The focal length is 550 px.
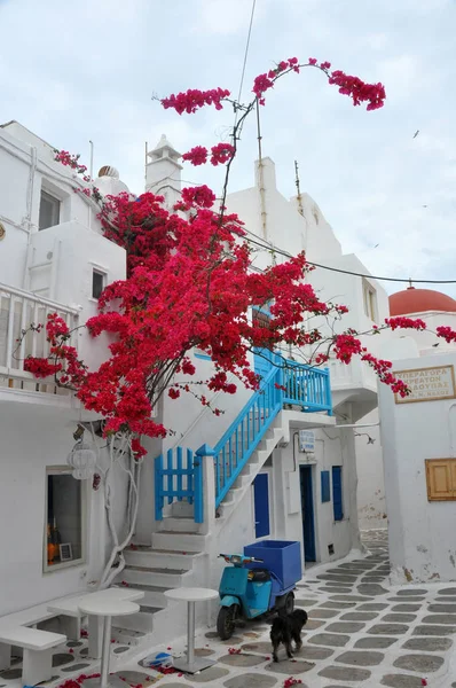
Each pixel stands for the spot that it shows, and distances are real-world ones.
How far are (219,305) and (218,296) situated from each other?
128mm

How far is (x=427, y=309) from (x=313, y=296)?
13589 millimetres

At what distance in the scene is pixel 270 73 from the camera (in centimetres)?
496

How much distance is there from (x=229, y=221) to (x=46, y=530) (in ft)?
21.6

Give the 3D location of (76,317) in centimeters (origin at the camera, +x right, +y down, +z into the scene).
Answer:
(-186, -33, 679)

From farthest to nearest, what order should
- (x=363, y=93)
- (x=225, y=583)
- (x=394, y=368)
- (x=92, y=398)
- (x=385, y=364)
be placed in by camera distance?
1. (x=394, y=368)
2. (x=385, y=364)
3. (x=225, y=583)
4. (x=92, y=398)
5. (x=363, y=93)

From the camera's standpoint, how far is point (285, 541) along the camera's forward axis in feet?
27.8

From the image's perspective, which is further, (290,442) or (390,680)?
(290,442)

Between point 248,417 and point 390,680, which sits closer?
point 390,680

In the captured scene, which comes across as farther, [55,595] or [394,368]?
[394,368]

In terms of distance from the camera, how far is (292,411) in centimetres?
1043

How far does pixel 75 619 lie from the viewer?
22.5 ft

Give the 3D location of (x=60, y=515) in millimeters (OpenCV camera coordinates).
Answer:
(-2238, 2284, 7387)

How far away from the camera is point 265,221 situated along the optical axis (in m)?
14.5

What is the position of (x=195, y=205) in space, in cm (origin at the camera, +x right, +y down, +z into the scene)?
(-60, -253, 1016)

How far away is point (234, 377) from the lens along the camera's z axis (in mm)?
10625

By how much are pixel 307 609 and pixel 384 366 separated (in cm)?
391

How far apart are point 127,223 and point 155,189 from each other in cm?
157

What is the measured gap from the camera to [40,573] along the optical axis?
673 cm

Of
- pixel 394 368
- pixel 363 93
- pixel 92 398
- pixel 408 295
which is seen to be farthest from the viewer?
pixel 408 295

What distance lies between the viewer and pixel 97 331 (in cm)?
694

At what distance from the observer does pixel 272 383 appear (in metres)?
10.1

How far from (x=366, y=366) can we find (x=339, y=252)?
5.97 metres
